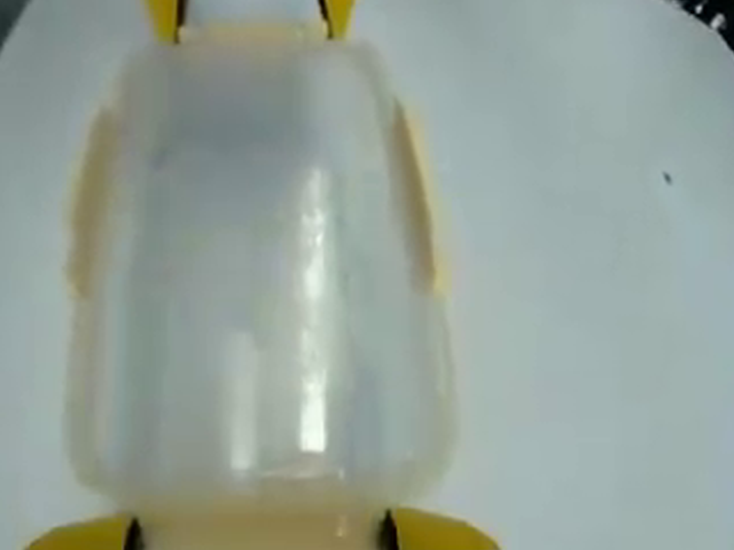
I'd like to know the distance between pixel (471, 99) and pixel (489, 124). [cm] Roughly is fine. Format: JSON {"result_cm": 3}
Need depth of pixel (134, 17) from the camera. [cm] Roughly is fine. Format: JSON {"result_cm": 32}
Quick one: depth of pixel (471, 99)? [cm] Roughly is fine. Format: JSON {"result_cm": 36}
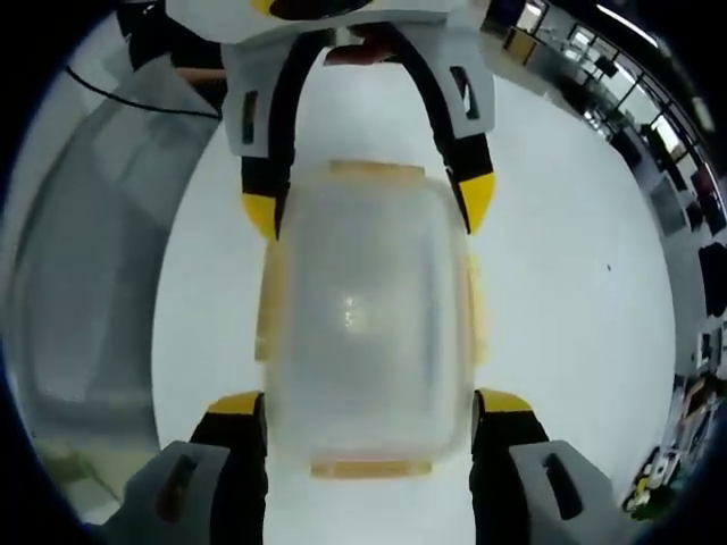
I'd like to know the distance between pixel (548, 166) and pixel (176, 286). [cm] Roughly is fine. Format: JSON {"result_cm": 52}
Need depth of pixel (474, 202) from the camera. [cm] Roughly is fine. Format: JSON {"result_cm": 10}
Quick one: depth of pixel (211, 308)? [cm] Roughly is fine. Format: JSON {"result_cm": 18}
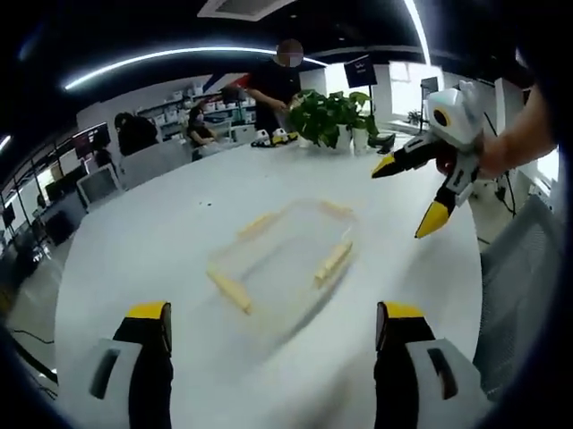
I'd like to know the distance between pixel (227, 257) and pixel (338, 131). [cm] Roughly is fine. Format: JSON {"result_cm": 65}
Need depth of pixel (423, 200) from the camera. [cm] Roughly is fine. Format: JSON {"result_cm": 37}
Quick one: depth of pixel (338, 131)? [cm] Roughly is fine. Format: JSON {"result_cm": 69}
